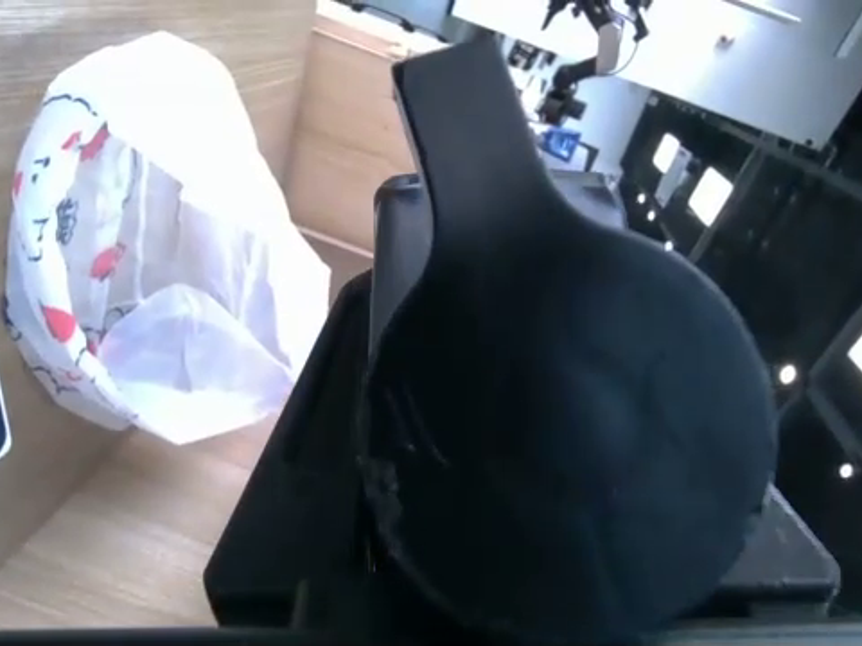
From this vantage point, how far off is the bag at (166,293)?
21.6 in
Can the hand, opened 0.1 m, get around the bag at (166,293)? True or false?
False
